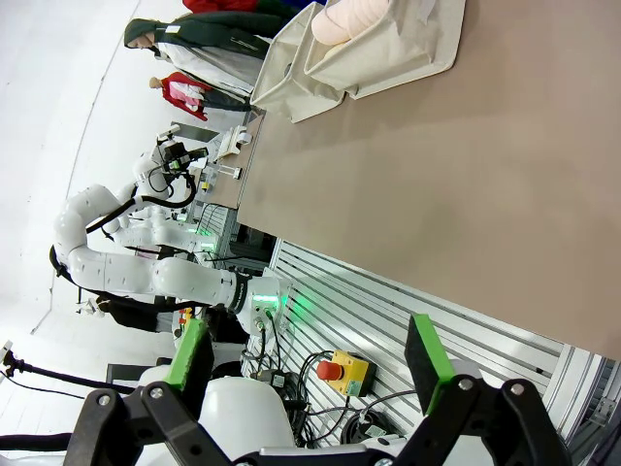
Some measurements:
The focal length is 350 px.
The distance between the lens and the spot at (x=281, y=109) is 0.855 metres.
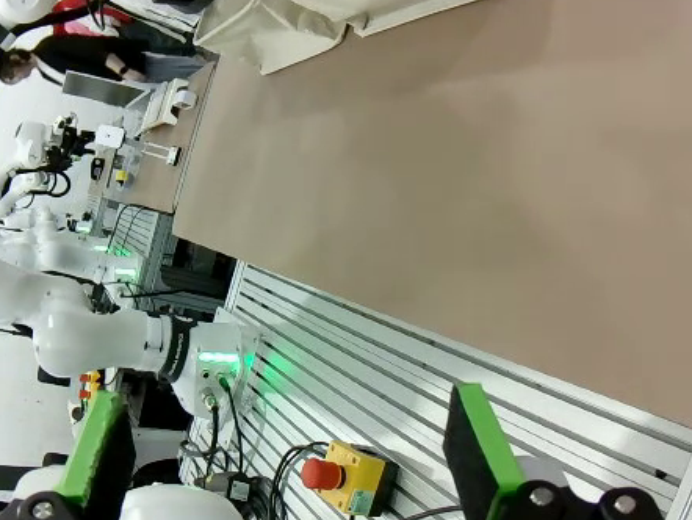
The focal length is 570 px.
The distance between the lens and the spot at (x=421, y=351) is 0.679 metres.
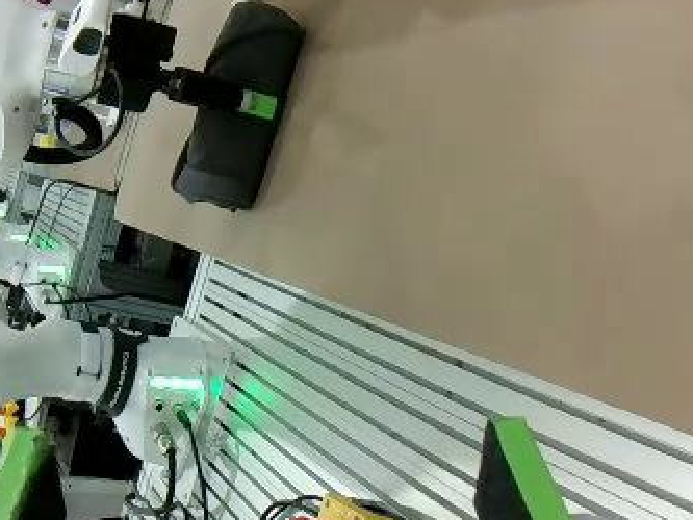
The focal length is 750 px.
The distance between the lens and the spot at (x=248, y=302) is 1.035 metres.
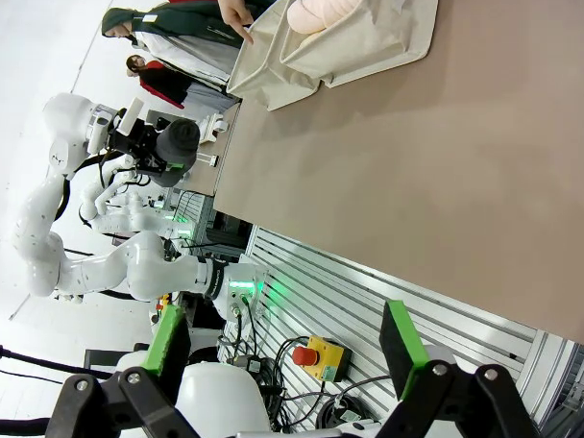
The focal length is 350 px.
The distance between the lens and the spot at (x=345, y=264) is 0.738 metres.
